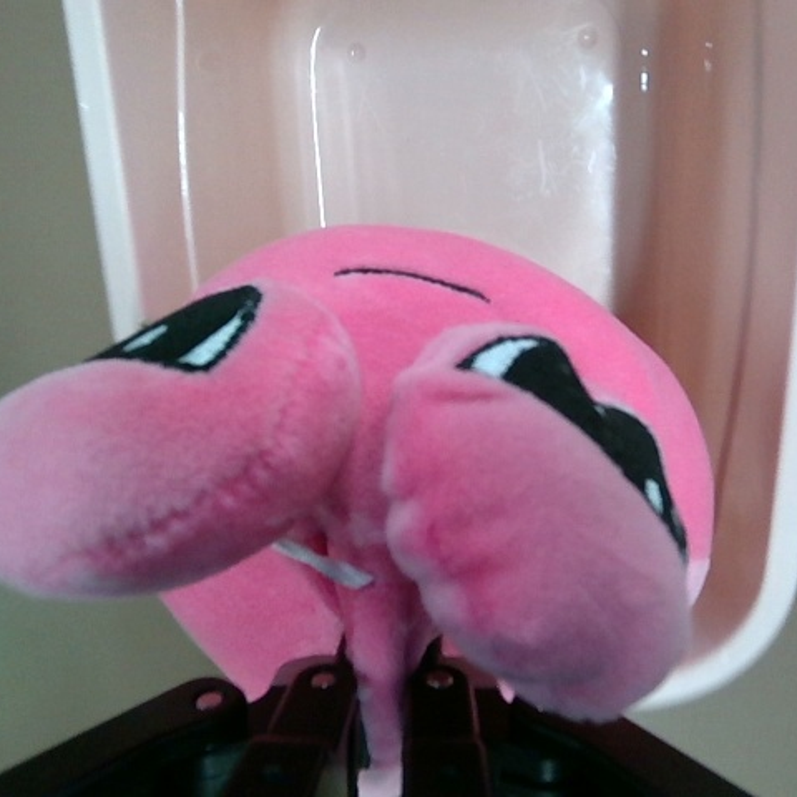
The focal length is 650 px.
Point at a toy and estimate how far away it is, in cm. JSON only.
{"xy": [394, 440], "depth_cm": 9.6}
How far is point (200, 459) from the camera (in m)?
0.09
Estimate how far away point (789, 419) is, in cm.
22.6
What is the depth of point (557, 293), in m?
0.15
